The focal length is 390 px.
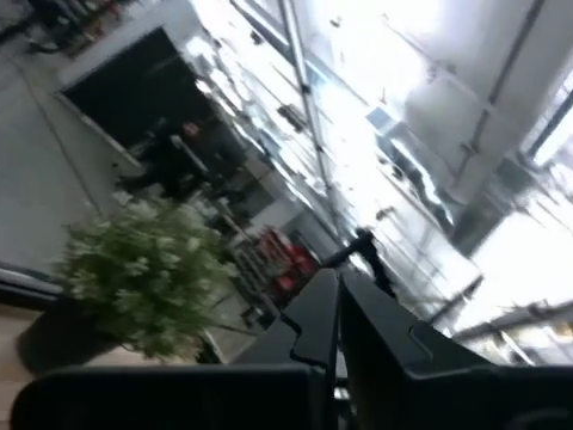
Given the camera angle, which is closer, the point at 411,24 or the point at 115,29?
the point at 411,24

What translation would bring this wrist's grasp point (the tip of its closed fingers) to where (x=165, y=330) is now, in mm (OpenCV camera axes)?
(-133, 93, 273)

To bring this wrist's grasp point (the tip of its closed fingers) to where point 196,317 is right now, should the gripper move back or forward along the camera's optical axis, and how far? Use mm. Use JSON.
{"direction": "forward", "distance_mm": 295}

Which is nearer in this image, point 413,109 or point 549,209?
point 549,209

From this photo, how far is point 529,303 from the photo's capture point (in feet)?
12.81

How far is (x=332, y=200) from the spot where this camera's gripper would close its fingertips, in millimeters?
4925

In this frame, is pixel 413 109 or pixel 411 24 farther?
pixel 413 109

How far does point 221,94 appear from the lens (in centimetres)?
473.8

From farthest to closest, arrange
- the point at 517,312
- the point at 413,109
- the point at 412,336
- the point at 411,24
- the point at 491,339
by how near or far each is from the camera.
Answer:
the point at 491,339 > the point at 517,312 > the point at 413,109 > the point at 411,24 > the point at 412,336

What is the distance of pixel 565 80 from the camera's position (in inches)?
90.38

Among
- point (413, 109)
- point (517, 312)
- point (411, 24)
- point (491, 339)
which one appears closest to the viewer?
point (411, 24)

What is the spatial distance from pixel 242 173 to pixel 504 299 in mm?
3354

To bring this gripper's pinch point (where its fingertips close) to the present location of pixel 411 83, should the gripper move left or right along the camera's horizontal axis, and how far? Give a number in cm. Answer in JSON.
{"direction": "right", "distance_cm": 108.7}

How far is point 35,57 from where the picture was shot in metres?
4.24

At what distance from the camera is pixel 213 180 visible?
471.1cm

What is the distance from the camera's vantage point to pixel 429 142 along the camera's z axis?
3.70 meters

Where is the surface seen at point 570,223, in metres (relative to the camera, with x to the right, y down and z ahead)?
(2.279, 0.072, 2.984)

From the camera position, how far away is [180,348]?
39.2 centimetres

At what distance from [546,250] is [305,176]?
2.76m

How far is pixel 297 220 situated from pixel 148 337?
4498 millimetres

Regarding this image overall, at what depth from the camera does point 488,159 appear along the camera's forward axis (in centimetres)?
323.4

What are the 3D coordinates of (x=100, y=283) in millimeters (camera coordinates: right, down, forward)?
(-175, 65, 370)

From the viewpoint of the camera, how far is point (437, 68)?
3.05 meters

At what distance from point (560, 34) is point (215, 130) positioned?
3.55m

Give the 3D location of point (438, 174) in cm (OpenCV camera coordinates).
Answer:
(154.6, -40.5, 385.9)

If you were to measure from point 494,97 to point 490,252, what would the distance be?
180.0cm

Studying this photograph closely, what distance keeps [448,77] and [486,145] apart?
658mm
